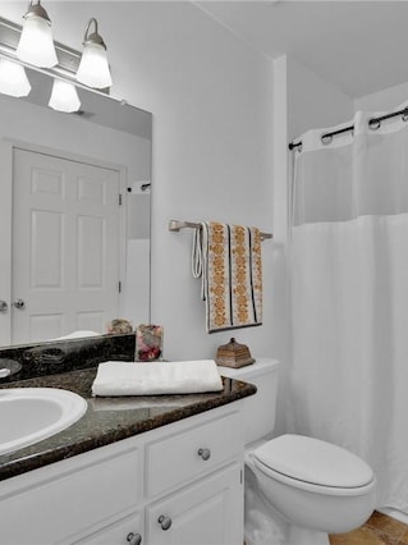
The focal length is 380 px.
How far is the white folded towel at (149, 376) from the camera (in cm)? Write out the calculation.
Endpoints: (93, 379), (221, 377)
Real size ≈ 38.4 cm
Size in the image = √((221 − 93)² + (379 − 377)²) = 128 px
Depth = focal length × real size ÷ size in the image = 380 × 38.4 ÷ 128 = 114.0 cm
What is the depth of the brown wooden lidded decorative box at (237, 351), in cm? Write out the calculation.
Endpoints: (215, 360), (255, 360)
Real size ≈ 18.9 cm
Size in the image = 255 − 215 = 40 px
Depth = focal length × real size ÷ size in the image = 380 × 18.9 ÷ 40 = 179.5 cm
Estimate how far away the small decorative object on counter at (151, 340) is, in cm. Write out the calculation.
Endpoints: (149, 324), (149, 361)
Real size ≈ 15.2 cm
Size in the image = 361 − 324 = 37 px
Depth = focal length × real size ÷ size in the image = 380 × 15.2 ÷ 37 = 156.1 cm
